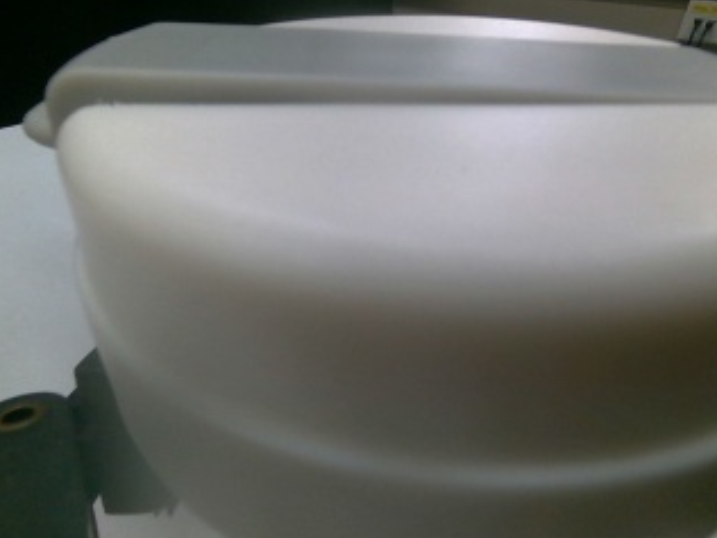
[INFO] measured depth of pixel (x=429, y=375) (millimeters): 54
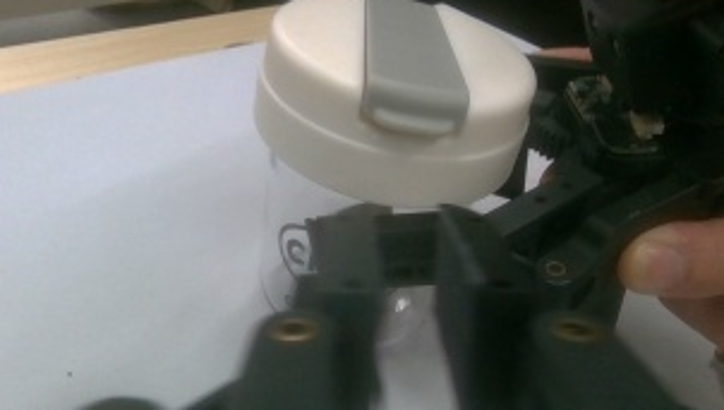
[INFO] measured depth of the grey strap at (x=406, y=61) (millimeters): 134
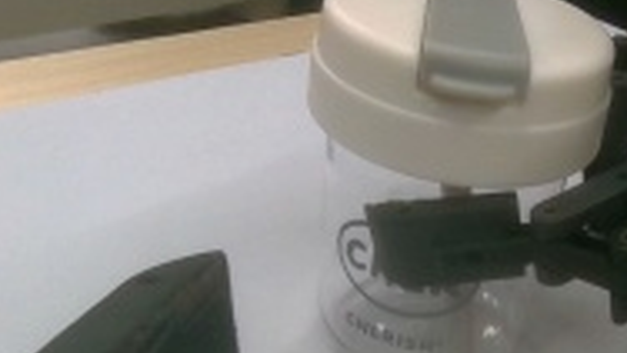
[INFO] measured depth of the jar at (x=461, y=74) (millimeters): 162
